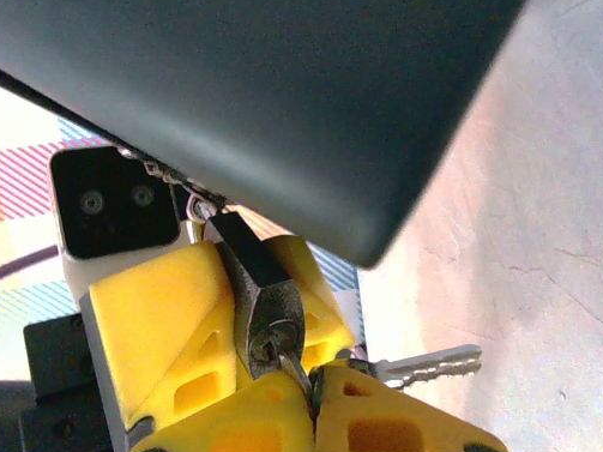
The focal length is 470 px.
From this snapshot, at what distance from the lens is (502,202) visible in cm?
24.4

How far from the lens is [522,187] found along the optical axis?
0.739 feet

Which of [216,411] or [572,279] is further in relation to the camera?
[572,279]

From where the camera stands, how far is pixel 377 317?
21.34 inches

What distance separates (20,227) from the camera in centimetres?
59.8

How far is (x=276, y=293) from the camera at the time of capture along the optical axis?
3.64 inches

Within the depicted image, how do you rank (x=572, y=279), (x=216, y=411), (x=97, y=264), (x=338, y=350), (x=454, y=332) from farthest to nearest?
(x=454, y=332) → (x=572, y=279) → (x=97, y=264) → (x=338, y=350) → (x=216, y=411)

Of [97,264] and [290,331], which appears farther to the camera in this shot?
[97,264]

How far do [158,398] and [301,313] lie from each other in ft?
0.11

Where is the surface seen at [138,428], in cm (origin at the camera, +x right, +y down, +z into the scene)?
(-3.4, 4.2, 9.8)

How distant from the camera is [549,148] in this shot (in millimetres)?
201

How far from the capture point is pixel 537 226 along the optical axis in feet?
0.72

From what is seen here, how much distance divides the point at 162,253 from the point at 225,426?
0.12 meters

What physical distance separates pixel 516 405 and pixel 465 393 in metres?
0.07

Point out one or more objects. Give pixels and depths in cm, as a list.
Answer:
- key (295,367): 8.7 cm
- tiny black padlock (266,301): 9.2 cm

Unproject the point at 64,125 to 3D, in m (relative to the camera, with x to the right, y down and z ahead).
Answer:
(-0.296, -0.126, 0.586)

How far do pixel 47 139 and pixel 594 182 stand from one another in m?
0.60

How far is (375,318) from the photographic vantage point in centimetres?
54.8
